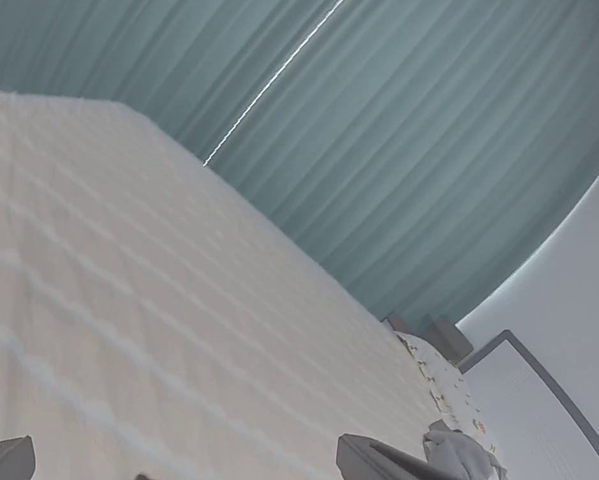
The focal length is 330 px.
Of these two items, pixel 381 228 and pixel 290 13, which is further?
pixel 381 228

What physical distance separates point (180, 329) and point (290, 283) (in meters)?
0.521

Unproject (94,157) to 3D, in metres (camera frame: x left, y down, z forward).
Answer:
(0.355, -0.160, 0.514)

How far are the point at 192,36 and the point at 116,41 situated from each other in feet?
1.216

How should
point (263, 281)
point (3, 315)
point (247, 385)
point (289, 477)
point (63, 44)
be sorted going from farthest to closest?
point (63, 44) → point (263, 281) → point (247, 385) → point (289, 477) → point (3, 315)

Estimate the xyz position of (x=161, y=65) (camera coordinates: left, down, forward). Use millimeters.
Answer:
(588, -841, 1384)

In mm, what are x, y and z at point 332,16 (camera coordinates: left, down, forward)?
(-205, -998, 1422)

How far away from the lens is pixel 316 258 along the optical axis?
5.865ft

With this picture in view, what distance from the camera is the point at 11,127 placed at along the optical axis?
1.190 feet

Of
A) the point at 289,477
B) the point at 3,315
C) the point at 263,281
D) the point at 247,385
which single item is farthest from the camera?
the point at 263,281

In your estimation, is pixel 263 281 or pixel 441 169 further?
pixel 441 169

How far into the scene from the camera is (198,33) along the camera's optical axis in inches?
53.71

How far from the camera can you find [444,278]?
194.2 cm

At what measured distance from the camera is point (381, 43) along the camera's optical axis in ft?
4.880

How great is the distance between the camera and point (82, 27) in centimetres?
124.7

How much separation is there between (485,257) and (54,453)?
2154mm

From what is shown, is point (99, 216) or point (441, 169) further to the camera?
point (441, 169)

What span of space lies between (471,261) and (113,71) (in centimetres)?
212.8

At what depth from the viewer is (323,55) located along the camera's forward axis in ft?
4.846

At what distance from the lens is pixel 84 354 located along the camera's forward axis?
0.214 meters

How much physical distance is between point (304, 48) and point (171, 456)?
1624mm

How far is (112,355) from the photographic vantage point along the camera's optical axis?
0.781 ft

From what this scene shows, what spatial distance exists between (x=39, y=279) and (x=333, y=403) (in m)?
0.479
